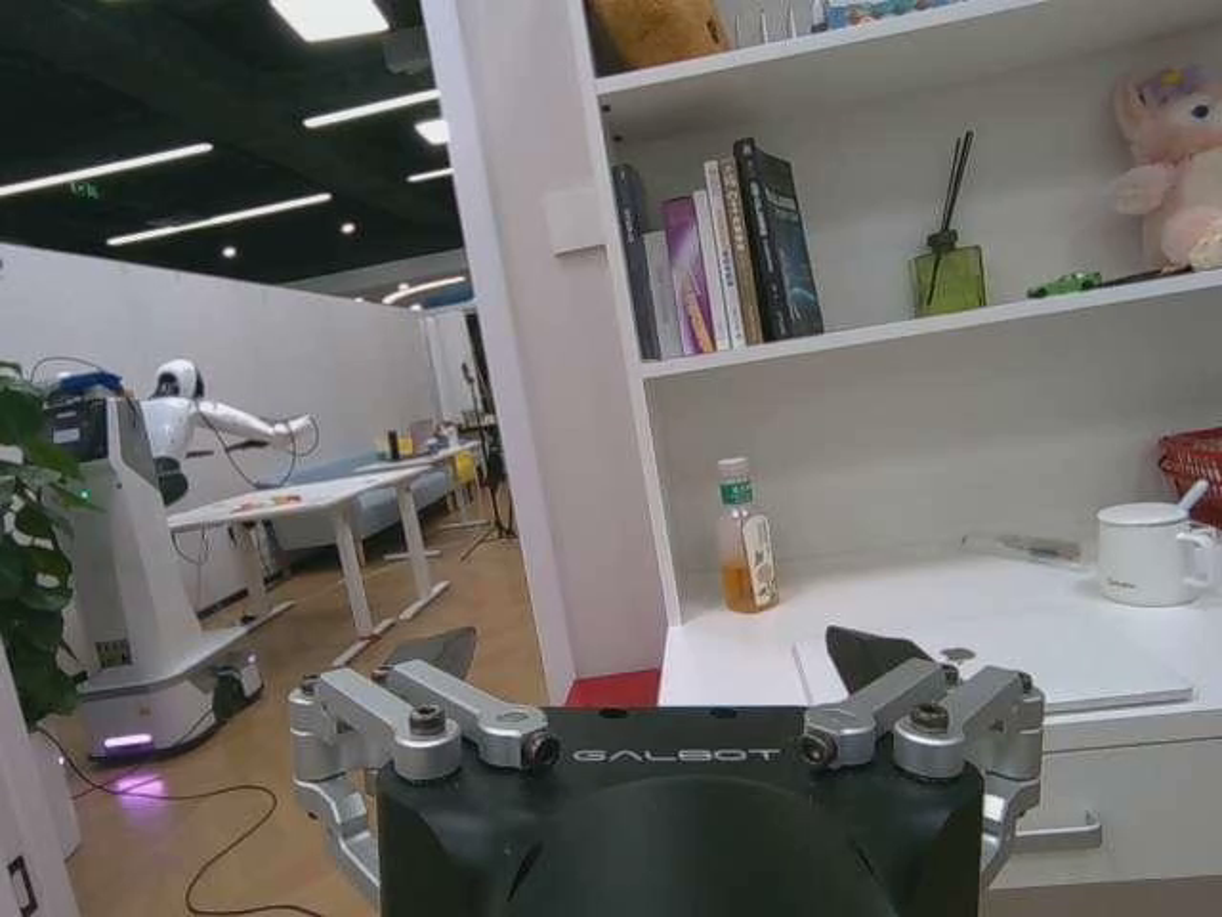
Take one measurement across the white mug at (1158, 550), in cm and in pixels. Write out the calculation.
Real size ≈ 11.1 cm
Edge pixels: (1158, 503), (1158, 606)
Size in the image = 606 - 503 = 103 px
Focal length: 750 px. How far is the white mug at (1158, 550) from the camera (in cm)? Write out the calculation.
Distance from the camera = focal length · real size / size in the image = 750 · 11.1 / 103 = 80.8 cm
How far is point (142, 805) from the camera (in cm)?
238.4
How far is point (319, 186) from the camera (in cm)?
601.7
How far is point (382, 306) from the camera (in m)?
7.09
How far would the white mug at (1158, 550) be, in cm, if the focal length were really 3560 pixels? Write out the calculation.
Distance from the camera = focal length · real size / size in the image = 3560 · 11.1 / 103 = 383.7 cm
